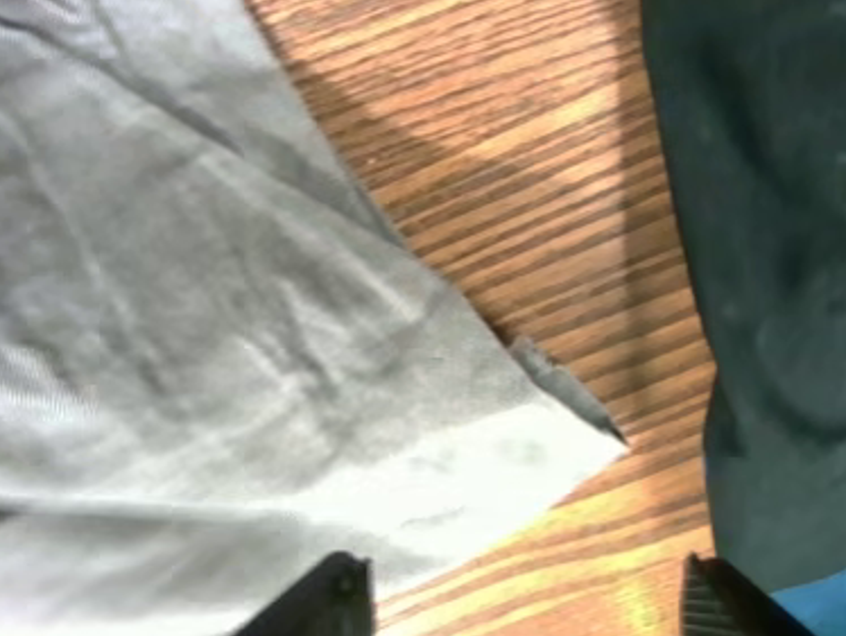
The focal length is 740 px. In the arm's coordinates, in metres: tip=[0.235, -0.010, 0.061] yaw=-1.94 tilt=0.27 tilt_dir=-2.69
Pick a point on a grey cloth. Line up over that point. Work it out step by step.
Grey cloth: pixel (163, 390)
Where the gripper would land: (459, 292)
Offset right in the picture ≈ -0.063 m
Offset up in the picture ≈ -0.016 m
Picture right, in the arm's axes = (cos(yaw), sin(yaw)) = (cos(-1.94), sin(-1.94)) = (-0.361, -0.933)
Picture up, in the arm's axes = (-sin(yaw), cos(yaw)) = (0.933, -0.361)
Move = offset right · picture right + offset up · picture up = -0.063 · (-0.361, -0.933) + (-0.016) · (0.933, -0.361) = (0.008, 0.065) m
New position = tip + move = (0.235, -0.010) + (0.008, 0.065) = (0.243, 0.055) m
Length of the move = √(0.008² + 0.065²) = 0.065 m
Already lined up (within 0.02 m)? 0.065 ≥ 0.02, so no
